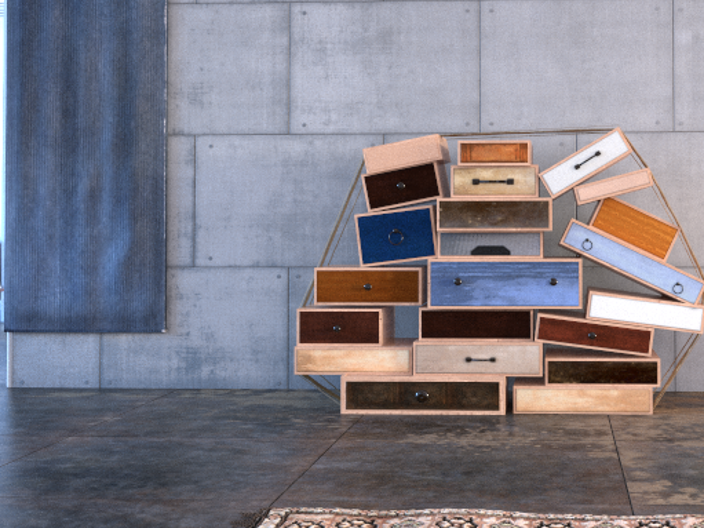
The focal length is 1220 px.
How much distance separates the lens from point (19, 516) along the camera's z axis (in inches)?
149

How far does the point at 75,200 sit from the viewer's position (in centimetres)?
661

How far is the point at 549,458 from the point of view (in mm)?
4468

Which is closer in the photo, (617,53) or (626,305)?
(626,305)

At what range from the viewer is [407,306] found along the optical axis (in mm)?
6377

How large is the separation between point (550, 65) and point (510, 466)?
2.60 metres

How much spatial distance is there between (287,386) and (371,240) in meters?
1.16

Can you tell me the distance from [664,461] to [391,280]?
5.75ft

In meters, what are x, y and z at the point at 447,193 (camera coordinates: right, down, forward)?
(0.46, -0.34, 5.89)

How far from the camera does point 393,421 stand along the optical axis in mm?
5388

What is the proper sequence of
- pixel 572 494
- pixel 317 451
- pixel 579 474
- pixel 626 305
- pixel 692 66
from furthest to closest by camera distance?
pixel 692 66 > pixel 626 305 > pixel 317 451 > pixel 579 474 > pixel 572 494

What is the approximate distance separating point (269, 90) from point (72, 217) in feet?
4.05

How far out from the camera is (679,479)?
160 inches

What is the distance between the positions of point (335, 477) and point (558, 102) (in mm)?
2758

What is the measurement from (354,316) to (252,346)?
967 millimetres

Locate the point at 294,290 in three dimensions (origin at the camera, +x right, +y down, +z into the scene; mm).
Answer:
(-296, 134, 6472)

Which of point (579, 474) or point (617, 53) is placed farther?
point (617, 53)

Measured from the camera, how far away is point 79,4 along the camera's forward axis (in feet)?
21.6

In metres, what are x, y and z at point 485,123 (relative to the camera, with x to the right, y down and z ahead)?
(0.69, -0.73, 6.28)

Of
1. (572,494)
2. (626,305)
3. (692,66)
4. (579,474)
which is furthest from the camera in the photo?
(692,66)

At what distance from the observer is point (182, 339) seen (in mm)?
6582

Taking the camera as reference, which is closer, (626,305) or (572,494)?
(572,494)

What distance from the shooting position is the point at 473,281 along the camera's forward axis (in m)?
5.57
